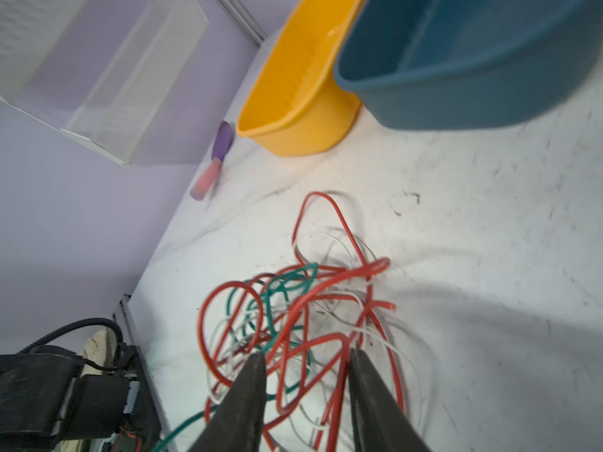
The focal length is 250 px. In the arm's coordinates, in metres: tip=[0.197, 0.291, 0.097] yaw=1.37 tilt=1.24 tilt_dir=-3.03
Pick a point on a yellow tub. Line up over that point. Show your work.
Yellow tub: at (297, 116)
Where the gripper would land: (398, 384)
Error right in the image ≈ -0.021 m
Error up in the image ≈ 0.192 m
Image right, in the arm's axes = (cos(yaw), sin(yaw)) = (cos(1.37), sin(1.37)) = (0.199, 0.980)
Image up, in the arm's axes = (-sin(yaw), cos(yaw)) = (-0.980, 0.199)
Move = error right × image right + error up × image up = -0.021 × (0.199, 0.980) + 0.192 × (-0.980, 0.199) = (-0.192, 0.018) m
Goal = tip + move = (0.197, 0.291) + (-0.192, 0.018) = (0.005, 0.309) m
Distance to move = √((-0.192)² + 0.018²) = 0.193 m
Lined up before moving (within 0.02 m)? 0.193 ≥ 0.02, so no
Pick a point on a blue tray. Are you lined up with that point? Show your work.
Blue tray: at (403, 60)
Where the gripper would land: (398, 384)
Error right in the image ≈ 0.072 m
Error up in the image ≈ 0.249 m
Image right, in the arm's axes = (cos(yaw), sin(yaw)) = (cos(1.37), sin(1.37)) = (0.199, 0.980)
Image up, in the arm's axes = (-sin(yaw), cos(yaw)) = (-0.980, 0.199)
Move = error right × image right + error up × image up = 0.072 × (0.199, 0.980) + 0.249 × (-0.980, 0.199) = (-0.230, 0.120) m
Goal = tip + move = (0.197, 0.291) + (-0.230, 0.120) = (-0.033, 0.411) m
Distance to move = √((-0.230)² + 0.120²) = 0.259 m
Lined up (within 0.02 m)? 0.259 ≥ 0.02, so no
